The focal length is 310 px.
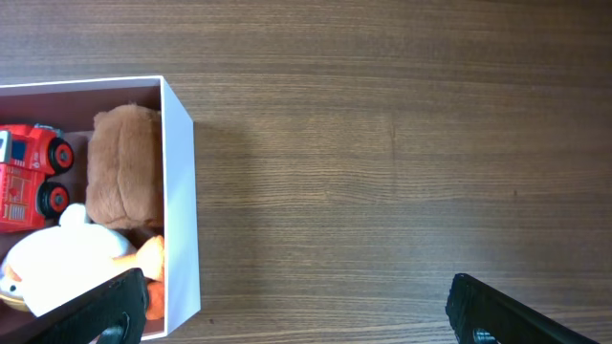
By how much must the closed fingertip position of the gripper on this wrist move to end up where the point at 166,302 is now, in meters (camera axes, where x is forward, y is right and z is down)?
(0.105, -0.088, 0.050)

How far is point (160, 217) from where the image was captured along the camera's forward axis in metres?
0.248

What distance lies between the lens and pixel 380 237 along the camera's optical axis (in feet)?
1.035

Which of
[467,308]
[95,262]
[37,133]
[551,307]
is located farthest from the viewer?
[551,307]

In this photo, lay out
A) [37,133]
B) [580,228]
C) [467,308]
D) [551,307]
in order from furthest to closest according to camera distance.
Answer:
1. [580,228]
2. [551,307]
3. [37,133]
4. [467,308]

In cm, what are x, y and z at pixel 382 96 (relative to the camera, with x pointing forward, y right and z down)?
(35.5, 9.0, -8.5)

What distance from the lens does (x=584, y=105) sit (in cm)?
37.3

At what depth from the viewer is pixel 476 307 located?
0.267 feet

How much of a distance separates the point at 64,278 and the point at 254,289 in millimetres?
151

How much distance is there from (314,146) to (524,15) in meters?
0.334

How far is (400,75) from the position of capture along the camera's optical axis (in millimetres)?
363

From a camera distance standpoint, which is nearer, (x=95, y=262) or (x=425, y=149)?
(x=95, y=262)

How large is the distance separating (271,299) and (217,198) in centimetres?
11.1

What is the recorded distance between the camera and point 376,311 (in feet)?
0.977

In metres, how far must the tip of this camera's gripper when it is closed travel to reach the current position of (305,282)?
0.217

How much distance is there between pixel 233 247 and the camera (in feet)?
0.993

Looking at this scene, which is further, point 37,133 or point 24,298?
point 37,133

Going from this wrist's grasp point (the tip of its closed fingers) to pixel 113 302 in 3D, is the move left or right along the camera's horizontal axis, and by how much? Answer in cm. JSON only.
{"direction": "left", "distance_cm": 4.6}

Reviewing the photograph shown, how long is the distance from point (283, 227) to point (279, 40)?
0.710ft

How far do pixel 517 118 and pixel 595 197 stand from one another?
0.120m

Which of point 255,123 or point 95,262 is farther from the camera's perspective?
point 255,123

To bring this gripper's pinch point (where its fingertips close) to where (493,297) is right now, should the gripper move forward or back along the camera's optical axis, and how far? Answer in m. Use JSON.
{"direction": "back", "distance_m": 0.019}

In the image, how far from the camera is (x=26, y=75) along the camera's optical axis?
33.1cm

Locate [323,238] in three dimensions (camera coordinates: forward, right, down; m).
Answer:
(0.311, 0.021, 0.067)

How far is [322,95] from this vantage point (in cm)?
35.0

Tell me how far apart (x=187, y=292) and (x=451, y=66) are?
1.225ft

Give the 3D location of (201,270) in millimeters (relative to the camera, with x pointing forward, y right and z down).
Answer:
(295, -97, 95)
